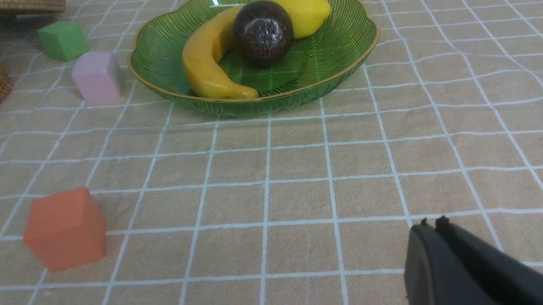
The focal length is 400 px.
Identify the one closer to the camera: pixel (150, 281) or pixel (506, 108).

pixel (150, 281)

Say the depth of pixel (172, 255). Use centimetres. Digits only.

26.4

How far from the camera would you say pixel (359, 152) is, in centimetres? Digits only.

31.5

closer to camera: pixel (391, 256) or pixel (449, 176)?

pixel (391, 256)

